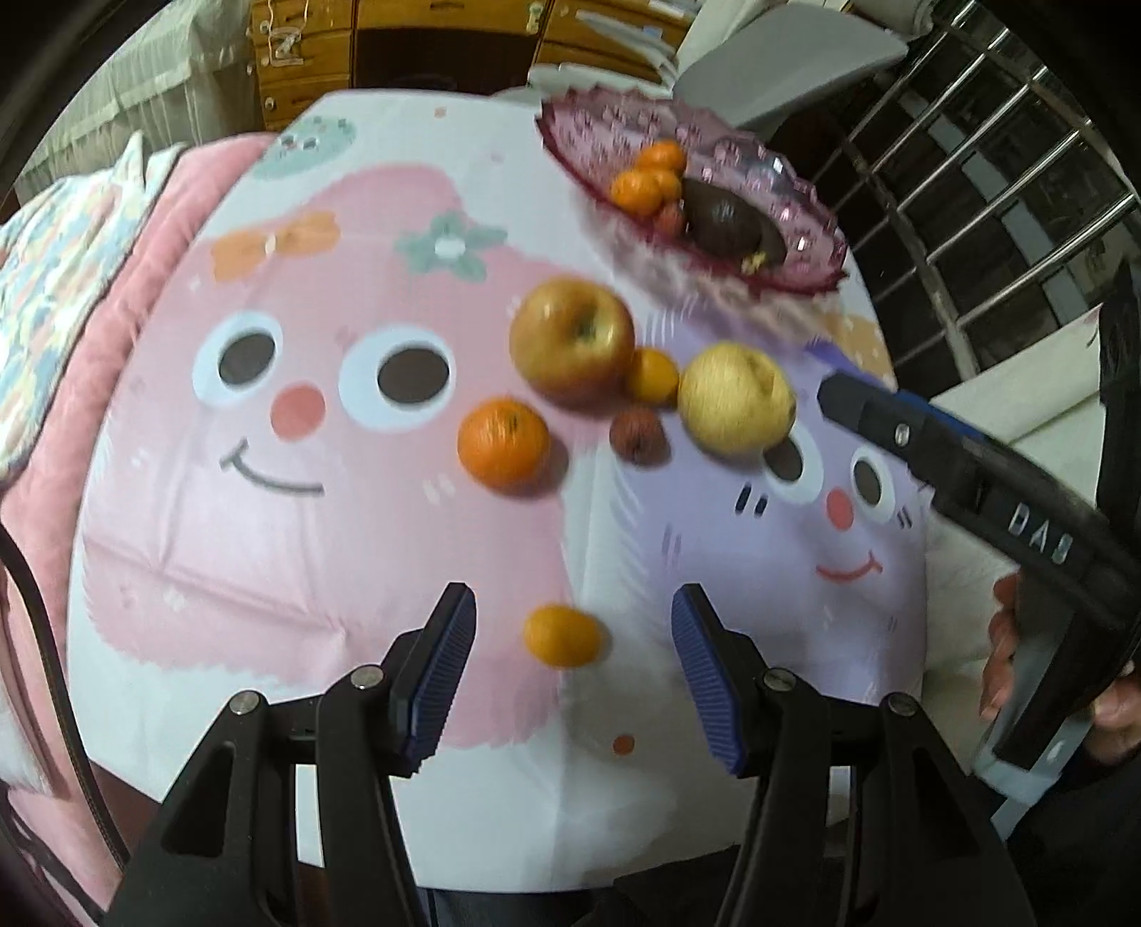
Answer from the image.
If a tracker's offset is estimated x minus true x (rightward positive), and it put the estimate on the yellow pear @ 734,398 when the truth was the mandarin @ 503,443, is the offset negative or positive?

positive

Sliding the yellow pear @ 734,398 toward the mandarin @ 503,443? Push it right or left, as the camera sees it?

left

